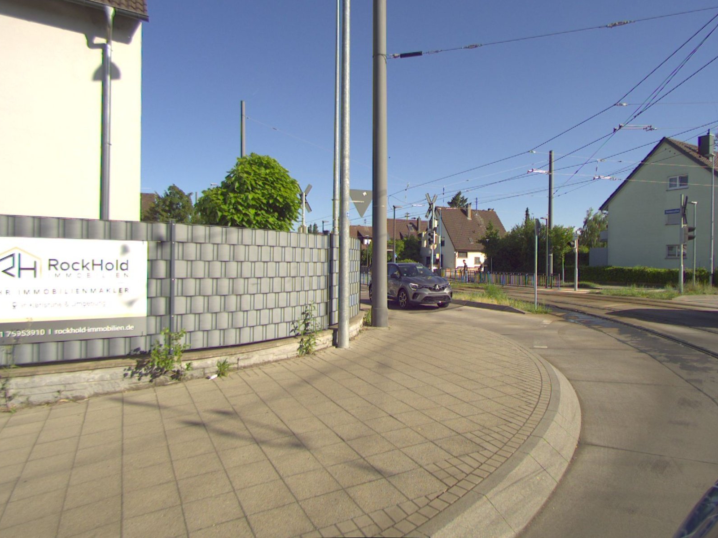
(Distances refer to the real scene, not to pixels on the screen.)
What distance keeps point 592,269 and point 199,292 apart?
38.5m

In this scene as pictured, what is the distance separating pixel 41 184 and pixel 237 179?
4.17 m

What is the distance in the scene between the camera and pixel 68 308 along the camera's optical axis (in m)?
4.63

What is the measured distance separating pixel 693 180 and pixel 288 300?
40539 mm

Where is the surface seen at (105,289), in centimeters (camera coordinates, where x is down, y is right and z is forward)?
(21, -266, 474)

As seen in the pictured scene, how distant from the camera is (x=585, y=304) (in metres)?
15.7

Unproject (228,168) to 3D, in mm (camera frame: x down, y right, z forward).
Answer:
(-1892, -2546, 8756)

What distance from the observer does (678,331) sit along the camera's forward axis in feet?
31.7

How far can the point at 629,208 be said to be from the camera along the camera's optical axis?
39.4 metres

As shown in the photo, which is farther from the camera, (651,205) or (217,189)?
(651,205)

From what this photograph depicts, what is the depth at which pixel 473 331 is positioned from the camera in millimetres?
8730

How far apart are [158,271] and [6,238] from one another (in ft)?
4.48

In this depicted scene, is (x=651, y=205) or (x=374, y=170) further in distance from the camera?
(x=651, y=205)

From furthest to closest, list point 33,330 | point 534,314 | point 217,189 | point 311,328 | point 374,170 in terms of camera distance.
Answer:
point 534,314 → point 374,170 → point 217,189 → point 311,328 → point 33,330

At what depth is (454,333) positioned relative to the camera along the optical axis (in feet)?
27.3

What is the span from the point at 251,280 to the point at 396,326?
408cm

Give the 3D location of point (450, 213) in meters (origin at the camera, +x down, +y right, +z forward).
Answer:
(-8.11, 13.78, 66.86)

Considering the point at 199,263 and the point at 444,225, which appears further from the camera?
the point at 444,225

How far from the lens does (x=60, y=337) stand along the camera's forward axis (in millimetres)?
4572

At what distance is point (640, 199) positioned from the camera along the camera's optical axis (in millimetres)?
38571

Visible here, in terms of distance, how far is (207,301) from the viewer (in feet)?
17.5

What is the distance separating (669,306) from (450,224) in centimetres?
5065

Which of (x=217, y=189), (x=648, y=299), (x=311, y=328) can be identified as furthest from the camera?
(x=648, y=299)
